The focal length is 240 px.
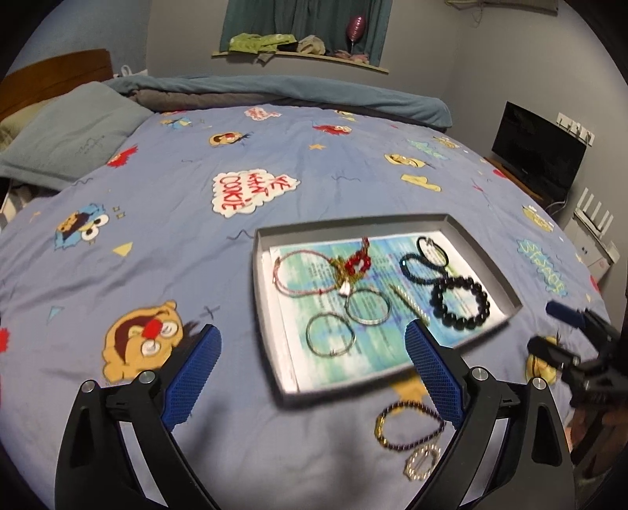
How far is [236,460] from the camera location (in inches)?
4.98

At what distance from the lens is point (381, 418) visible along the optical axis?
16.6 cm

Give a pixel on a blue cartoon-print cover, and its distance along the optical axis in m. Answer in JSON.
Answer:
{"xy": [196, 243], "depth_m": 0.284}

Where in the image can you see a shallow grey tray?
[263,297]

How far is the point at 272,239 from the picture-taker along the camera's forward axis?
0.947 feet

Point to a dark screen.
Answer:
[538, 157]

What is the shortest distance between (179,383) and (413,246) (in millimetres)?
322

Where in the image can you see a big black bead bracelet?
(460, 300)

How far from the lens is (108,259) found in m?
0.24

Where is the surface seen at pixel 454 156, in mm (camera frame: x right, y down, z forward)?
(527, -388, 739)

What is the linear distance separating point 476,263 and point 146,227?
1.573 ft

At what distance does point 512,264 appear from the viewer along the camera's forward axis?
325mm

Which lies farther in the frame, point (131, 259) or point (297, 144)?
point (297, 144)

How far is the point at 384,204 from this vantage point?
400mm

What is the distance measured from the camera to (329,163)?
50.0 cm

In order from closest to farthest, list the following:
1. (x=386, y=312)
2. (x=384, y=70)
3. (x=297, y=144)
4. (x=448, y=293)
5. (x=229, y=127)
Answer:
1. (x=386, y=312)
2. (x=448, y=293)
3. (x=297, y=144)
4. (x=229, y=127)
5. (x=384, y=70)

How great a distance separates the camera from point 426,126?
1065 millimetres

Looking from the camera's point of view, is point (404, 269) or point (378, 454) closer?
point (378, 454)

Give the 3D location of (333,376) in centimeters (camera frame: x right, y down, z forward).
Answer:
(1.7, 10.0, 19.0)

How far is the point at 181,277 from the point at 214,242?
0.211 feet

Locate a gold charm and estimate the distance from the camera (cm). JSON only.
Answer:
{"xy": [411, 431], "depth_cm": 16.2}

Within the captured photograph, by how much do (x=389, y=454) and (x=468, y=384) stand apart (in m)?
0.15
